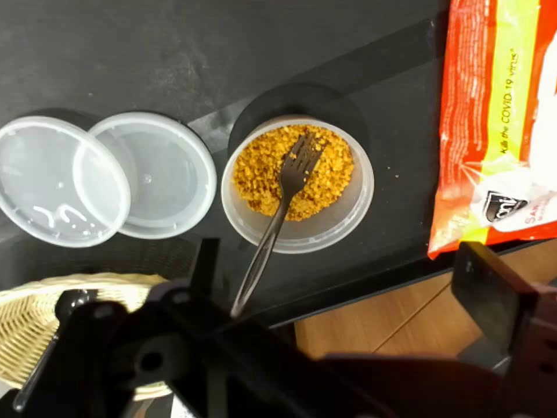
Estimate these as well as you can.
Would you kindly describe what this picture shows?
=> A black gripper is above a dark surface holding a bowl of orange-yellow crumbs with a fork in it, two round translucent pieces, a woven basket and a red and yellow packet.
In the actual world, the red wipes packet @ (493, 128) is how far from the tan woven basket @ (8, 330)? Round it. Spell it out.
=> Forty-seven centimetres.
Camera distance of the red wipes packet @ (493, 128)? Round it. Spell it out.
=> Thirty-one centimetres.
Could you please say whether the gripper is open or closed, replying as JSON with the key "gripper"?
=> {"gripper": "open"}
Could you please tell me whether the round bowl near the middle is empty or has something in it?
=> The bowl has orange-yellow crumbly material in it.
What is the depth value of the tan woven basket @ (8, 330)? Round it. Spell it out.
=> Forty-one centimetres.
